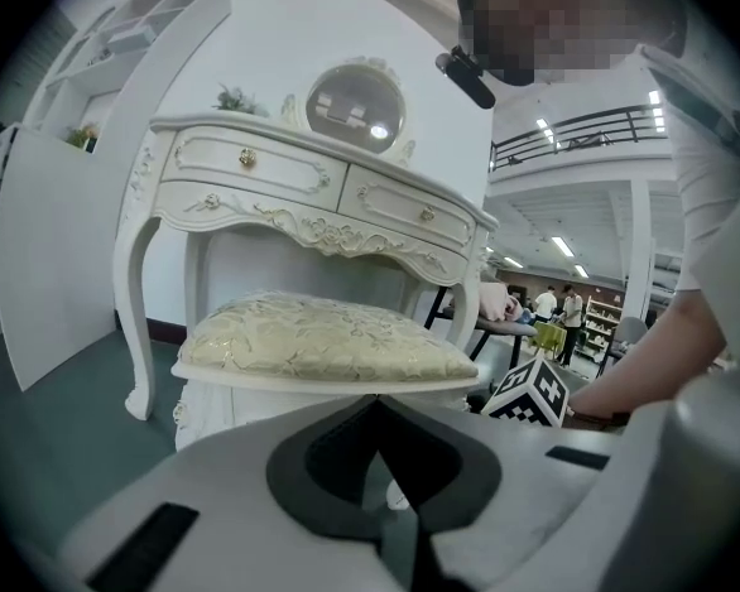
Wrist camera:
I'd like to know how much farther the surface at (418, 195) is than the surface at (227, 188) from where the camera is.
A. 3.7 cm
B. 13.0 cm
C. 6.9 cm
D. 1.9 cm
B.

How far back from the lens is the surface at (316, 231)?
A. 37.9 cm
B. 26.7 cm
A.

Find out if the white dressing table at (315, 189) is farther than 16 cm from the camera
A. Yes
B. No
A.

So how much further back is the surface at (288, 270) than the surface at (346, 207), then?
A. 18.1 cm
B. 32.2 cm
B.

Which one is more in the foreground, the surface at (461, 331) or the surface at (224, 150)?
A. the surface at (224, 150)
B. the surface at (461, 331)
A.

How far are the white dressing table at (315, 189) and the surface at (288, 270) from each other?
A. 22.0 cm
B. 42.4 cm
B.

